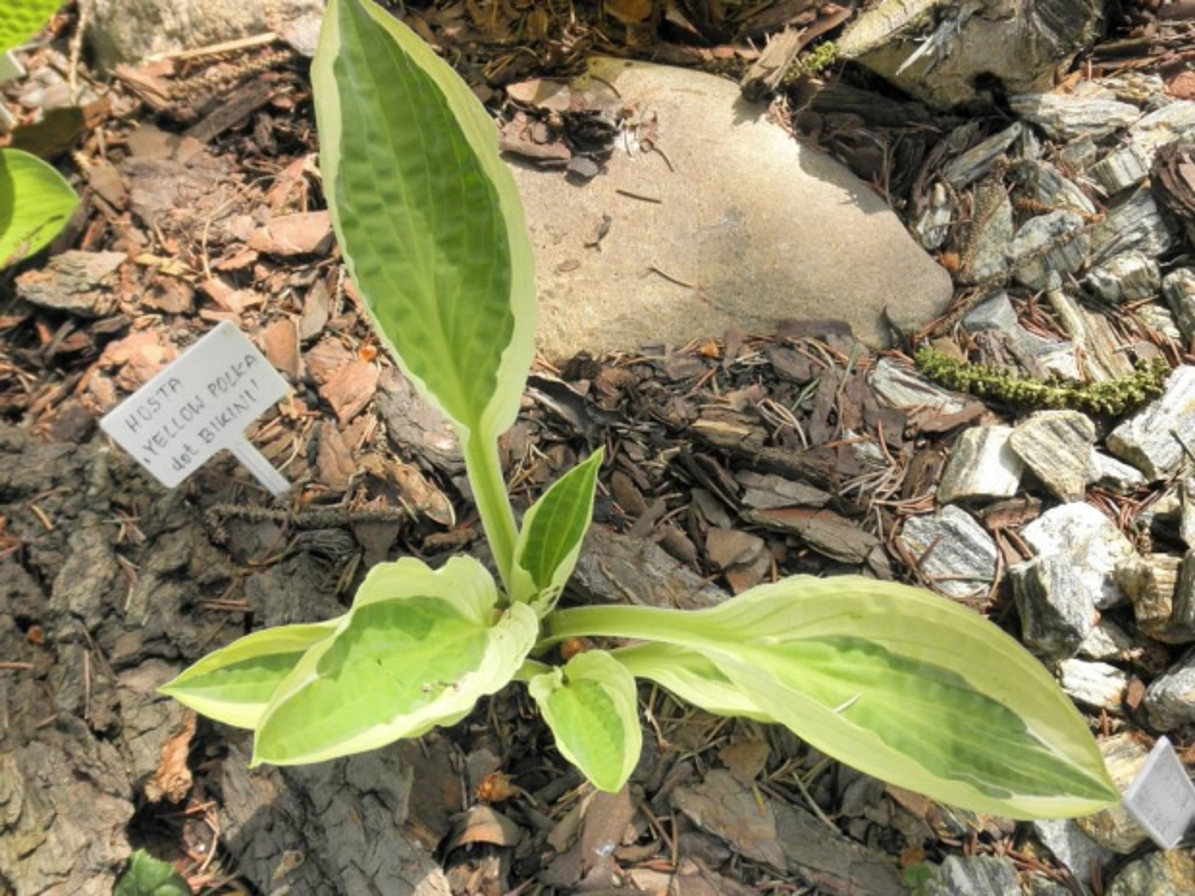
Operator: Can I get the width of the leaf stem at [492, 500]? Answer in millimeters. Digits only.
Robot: 10
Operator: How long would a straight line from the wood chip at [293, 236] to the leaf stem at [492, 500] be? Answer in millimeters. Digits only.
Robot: 172
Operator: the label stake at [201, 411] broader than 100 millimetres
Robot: no
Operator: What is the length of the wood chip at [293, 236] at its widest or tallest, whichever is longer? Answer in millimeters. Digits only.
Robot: 35
